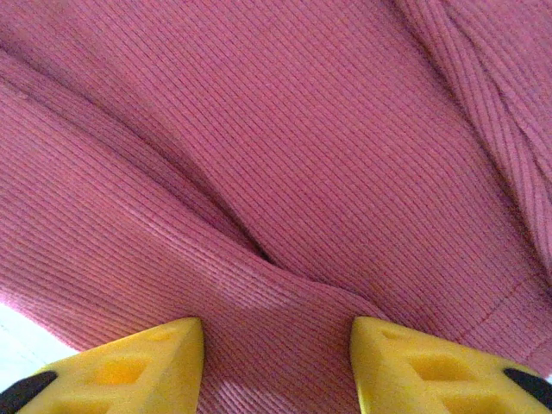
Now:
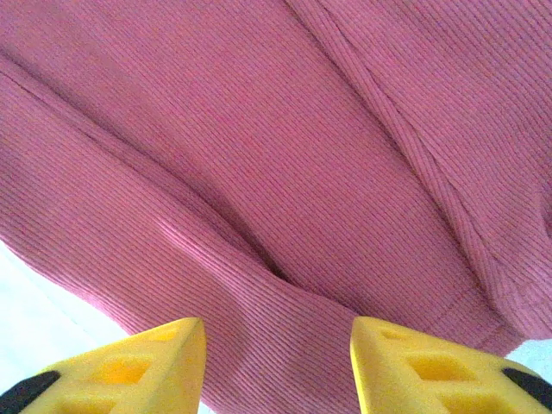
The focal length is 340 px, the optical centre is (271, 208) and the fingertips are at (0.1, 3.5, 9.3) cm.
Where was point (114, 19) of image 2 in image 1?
out of view
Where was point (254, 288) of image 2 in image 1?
[238, 279]
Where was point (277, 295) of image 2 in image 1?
[269, 288]
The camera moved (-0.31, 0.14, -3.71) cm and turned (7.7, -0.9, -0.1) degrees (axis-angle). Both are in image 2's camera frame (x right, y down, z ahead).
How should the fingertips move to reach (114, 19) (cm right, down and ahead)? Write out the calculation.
In image 1: out of view, so can't triangulate
Depth by eye ≈ 11.9 cm
Right of the camera = (x - centre x) * depth / focal length = (114 - 271) * 11.9 / 340 = -5.5 cm
Down from the camera = (y - centre y) * depth / focal length = (19 - 208) * 11.9 / 340 = -6.6 cm
From the fingertips = (right, down, depth) - fingertips = (-5.5, -6.6, 11.9) - (0.1, 3.5, 9.3) = (-5.6, -10.1, 2.6) cm
Is that point where the fingertips would close? no
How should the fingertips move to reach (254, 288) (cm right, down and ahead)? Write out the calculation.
In image 1: (238, 279)
Lens distortion: small
With the camera's turn undone = (238, 279) rotated by (-7.7, 0.9, 0.1) degrees = (242, 328)
Shift in y = 328 - 288 = 40 px
Pixels from centre = 328 - 208 = 120 px
Depth = (focal length * move down - pixels from centre * move ahead) / shift = (340 * 0.14 - 120 * (-3.71)) / 40 = (47.6 - (-445.2)) / 40 = 492.8 / 40 = 12.3 cm
Right of the camera = (x - centre x) * depth / focal length = (254 - 271) * 12.3 / 340 = -0.6 cm
Down from the camera = (y - centre y) * depth / focal length = (288 - 208) * 12.3 / 340 = 2.9 cm
From the fingertips = (right, down, depth) - fingertips = (-0.6, 2.9, 12.3) - (0.1, 3.5, 9.3) = (-0.7, -0.6, 3.0) cm
Is that point where the fingertips would close? no
